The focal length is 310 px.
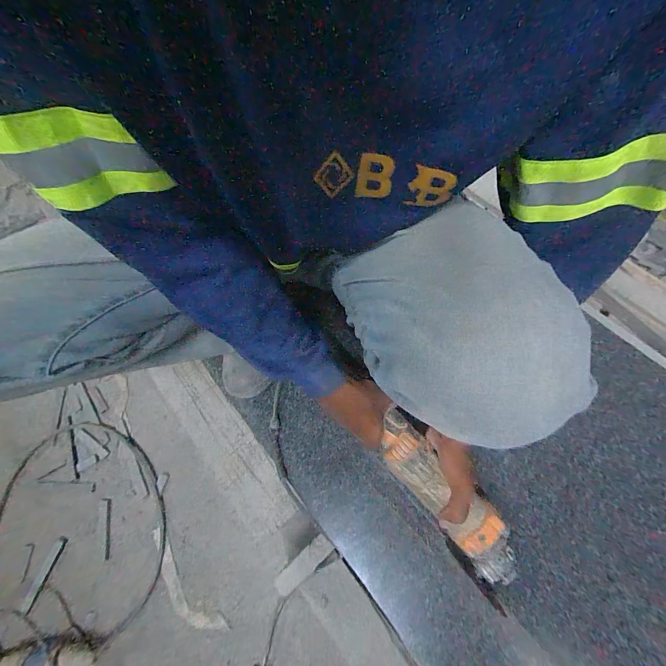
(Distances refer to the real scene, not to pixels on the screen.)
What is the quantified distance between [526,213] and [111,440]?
87.5 centimetres

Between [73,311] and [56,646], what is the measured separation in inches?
25.55

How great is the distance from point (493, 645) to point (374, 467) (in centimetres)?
27.2

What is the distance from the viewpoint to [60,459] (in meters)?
0.68

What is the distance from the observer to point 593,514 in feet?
1.58

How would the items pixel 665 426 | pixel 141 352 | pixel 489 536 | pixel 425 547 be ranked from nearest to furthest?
pixel 141 352 → pixel 489 536 → pixel 425 547 → pixel 665 426

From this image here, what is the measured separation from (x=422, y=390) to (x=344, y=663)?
0.63m

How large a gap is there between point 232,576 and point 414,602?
0.34 meters

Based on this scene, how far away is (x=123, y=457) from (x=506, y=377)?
81.5 cm

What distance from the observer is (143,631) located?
548 mm

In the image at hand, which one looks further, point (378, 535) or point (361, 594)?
point (361, 594)

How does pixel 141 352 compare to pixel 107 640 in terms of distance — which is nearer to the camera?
pixel 141 352

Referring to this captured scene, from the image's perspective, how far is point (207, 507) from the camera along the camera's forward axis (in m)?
0.64

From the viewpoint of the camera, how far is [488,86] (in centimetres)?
20.9

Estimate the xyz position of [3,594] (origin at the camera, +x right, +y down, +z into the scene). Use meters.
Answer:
(-0.605, 0.482, 0.569)

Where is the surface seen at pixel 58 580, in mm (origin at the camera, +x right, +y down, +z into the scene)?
(-519, 467, 585)

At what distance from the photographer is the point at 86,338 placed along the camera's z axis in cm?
29.1

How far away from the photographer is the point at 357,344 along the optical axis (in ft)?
1.22

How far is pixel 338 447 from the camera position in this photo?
1.783 feet

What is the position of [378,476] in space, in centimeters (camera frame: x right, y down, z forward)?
(7.6, 24.2, 52.0)

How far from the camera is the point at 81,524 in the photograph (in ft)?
2.05

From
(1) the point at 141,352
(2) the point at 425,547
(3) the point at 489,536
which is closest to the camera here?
(1) the point at 141,352

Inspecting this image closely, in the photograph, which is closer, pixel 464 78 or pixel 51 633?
pixel 464 78
